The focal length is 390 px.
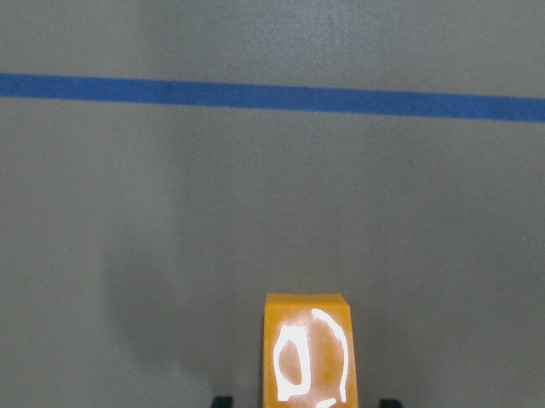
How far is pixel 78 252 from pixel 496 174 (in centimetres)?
17.6

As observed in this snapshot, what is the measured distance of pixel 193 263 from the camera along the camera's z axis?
16.3 centimetres

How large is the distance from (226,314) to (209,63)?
0.104m

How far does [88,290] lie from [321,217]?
10.1 cm

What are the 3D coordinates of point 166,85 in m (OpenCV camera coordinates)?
(-0.045, -0.049, 0.164)

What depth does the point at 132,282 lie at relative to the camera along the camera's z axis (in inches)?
6.42

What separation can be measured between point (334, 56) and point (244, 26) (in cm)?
3.9

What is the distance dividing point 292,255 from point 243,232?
2.2 centimetres

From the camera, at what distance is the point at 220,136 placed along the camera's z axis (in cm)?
16.4

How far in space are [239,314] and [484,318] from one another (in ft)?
0.329

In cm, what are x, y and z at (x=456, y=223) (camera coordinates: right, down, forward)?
(7.5, 0.8, 16.1)

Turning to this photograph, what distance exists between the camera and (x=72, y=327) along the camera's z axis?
16.3 cm

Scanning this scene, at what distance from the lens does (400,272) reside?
162mm

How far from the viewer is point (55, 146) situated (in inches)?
6.49

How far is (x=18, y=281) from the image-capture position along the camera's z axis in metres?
0.164

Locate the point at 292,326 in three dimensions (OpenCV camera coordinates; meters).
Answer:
(0.007, 0.043, 0.136)

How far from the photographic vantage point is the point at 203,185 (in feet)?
0.536

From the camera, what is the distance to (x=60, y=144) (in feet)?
0.541
